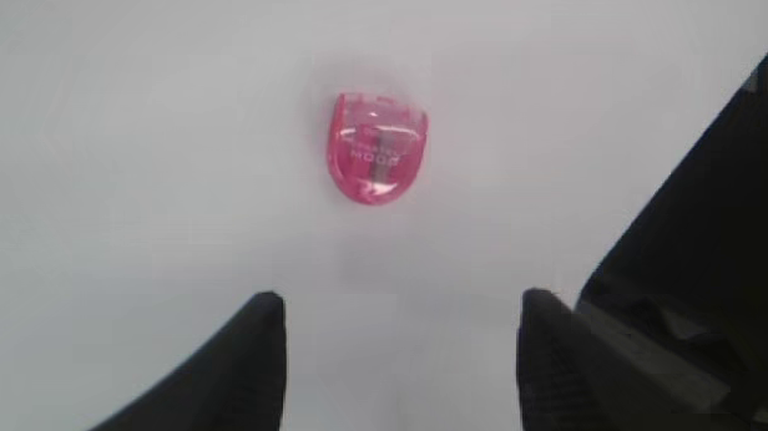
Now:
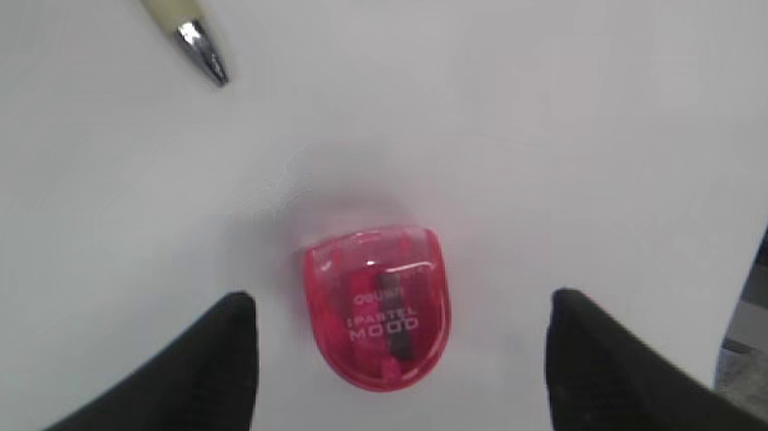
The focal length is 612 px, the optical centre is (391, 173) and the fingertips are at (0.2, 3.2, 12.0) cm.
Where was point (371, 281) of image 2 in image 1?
[376, 128]
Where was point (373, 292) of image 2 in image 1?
[375, 134]
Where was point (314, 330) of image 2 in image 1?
[328, 145]
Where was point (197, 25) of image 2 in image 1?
out of view
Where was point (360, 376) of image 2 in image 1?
[347, 185]
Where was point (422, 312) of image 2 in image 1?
[402, 158]
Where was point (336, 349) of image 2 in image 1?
[338, 160]
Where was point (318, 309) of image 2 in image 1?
[336, 133]
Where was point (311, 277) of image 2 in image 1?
[339, 111]
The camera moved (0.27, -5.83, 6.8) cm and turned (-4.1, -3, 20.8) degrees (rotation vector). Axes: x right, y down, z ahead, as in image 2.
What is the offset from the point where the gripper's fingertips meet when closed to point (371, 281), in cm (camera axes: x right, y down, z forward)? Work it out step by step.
In image 1: (376, 128)
Lens distortion: small
With the camera's turn undone = (376, 128) rotated by (4.1, 3, -20.8) degrees = (384, 87)
Parallax in y = 87 − 281 = -194 px
Pixels from centre = 87 − 173 = -86 px
Depth = (focal length × move down − pixels from centre × move ahead) ÷ parallax = (612 × (-5.83) − (-86) × 6.8) ÷ (-194) = (-3567.96 − (-584.8)) ÷ (-194) = -2983.16 ÷ (-194) = 15.4 cm
Right of the camera = (x − centre x) × depth ÷ focal length = (371 − 391) × 15.4 ÷ 612 = -0.5 cm
Down from the camera = (y − centre y) × depth ÷ focal length = (281 − 173) × 15.4 ÷ 612 = 2.7 cm
Offset = (right, down, depth) − fingertips = (-0.5, 2.7, 15.4) − (0.2, 3.2, 12.0) = (-0.7, -0.5, 3.4) cm
Is that point where the fingertips would close? no
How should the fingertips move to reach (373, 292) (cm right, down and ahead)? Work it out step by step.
In image 1: (375, 134)
Lens distortion: small
With the camera's turn undone = (375, 134) rotated by (4.1, 3, -20.8) degrees = (386, 93)
Parallax in y = 93 − 292 = -199 px
Pixels from centre = 93 − 173 = -80 px
Depth = (focal length × move down − pixels from centre × move ahead) ÷ parallax = (612 × (-5.83) − (-80) × 6.8) ÷ (-199) = (-3567.96 − (-544)) ÷ (-199) = -3023.96 ÷ (-199) = 15.2 cm
Right of the camera = (x − centre x) × depth ÷ focal length = (373 − 391) × 15.2 ÷ 612 = -0.4 cm
Down from the camera = (y − centre y) × depth ÷ focal length = (292 − 173) × 15.2 ÷ 612 = 3.0 cm
Offset = (right, down, depth) − fingertips = (-0.4, 3.0, 15.2) − (0.2, 3.2, 12.0) = (-0.6, -0.2, 3.2) cm
Is that point where the fingertips would close? no
